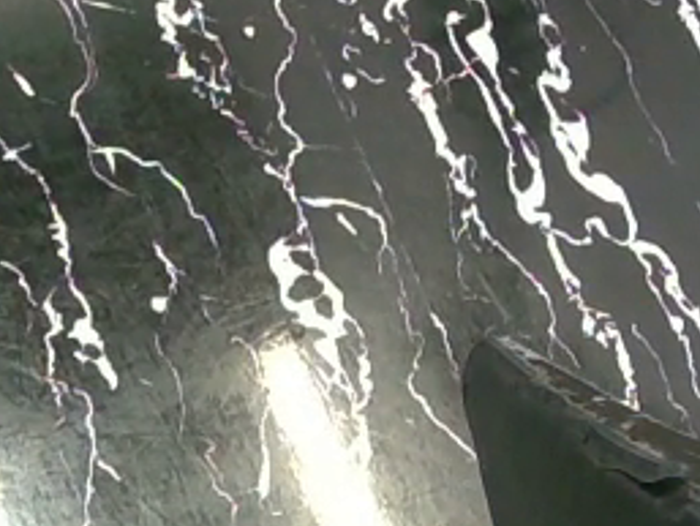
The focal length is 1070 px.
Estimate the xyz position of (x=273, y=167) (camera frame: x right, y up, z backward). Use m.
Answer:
(-0.031, 0.038, -0.427)

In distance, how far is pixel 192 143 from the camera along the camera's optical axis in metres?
0.410

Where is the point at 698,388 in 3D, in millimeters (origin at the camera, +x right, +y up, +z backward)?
(157, -57, -516)

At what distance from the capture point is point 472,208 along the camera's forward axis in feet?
1.558

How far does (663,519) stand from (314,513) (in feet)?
1.014

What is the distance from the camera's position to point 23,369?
1.155ft

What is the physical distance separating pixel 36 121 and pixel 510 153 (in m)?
0.220

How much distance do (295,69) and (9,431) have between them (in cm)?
19.3

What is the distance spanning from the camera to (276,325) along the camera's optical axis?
1.341ft

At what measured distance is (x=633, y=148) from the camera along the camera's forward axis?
1.762 feet

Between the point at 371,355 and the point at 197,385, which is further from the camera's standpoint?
the point at 371,355

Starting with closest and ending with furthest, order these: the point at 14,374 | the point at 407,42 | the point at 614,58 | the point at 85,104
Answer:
1. the point at 14,374
2. the point at 85,104
3. the point at 407,42
4. the point at 614,58

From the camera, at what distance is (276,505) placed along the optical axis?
38.9cm

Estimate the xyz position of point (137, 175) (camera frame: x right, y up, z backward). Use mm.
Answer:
(-80, 33, -394)

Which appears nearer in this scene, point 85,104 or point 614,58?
point 85,104

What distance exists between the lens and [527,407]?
0.134m

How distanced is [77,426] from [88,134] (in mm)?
109

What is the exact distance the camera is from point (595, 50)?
0.543 m

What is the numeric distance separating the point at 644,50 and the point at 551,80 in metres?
0.070

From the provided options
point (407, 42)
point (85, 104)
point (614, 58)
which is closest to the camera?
point (85, 104)

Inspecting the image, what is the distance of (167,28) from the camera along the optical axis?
418 mm

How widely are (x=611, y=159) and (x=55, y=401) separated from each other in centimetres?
29.8
